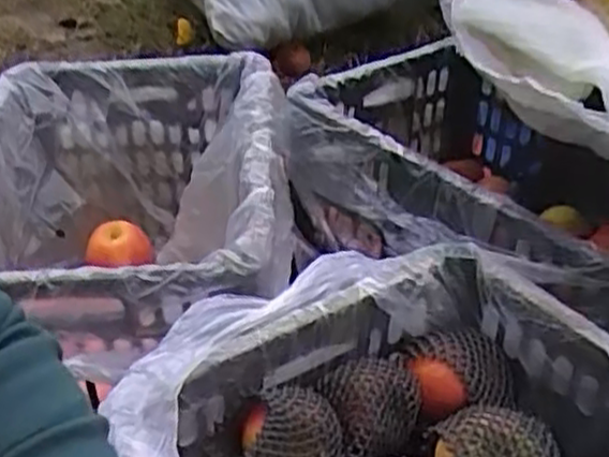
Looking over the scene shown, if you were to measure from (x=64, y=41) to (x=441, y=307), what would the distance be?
1742mm

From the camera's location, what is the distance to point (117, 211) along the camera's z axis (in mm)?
1200

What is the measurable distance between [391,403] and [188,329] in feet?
0.567

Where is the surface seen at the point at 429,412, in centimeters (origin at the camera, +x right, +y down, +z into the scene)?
(10.2, 15.0, 66.1)

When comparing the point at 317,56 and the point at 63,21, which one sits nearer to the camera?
the point at 317,56

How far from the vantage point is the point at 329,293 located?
2.216 ft

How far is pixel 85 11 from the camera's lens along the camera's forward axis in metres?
2.331

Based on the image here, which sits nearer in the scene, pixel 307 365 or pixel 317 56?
pixel 307 365

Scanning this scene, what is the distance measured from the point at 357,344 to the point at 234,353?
12.2 cm

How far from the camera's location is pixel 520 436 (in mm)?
606

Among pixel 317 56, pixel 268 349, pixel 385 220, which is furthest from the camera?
pixel 317 56

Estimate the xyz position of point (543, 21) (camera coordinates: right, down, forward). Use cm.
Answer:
(19.4, -16.8, 66.2)

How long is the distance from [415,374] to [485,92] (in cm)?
61.4

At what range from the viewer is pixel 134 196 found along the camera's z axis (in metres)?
1.191

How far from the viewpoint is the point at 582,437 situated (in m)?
0.664

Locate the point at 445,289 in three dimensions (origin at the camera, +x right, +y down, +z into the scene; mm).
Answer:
(124, 53, 715)

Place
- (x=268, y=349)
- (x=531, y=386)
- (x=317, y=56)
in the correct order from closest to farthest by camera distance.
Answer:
(x=268, y=349), (x=531, y=386), (x=317, y=56)

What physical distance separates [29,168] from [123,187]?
159mm

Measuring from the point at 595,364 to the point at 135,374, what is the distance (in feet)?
1.156

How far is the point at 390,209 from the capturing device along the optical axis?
2.970ft

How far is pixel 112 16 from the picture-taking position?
2251mm

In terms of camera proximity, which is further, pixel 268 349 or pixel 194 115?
pixel 194 115

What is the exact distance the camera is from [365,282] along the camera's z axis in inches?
27.02
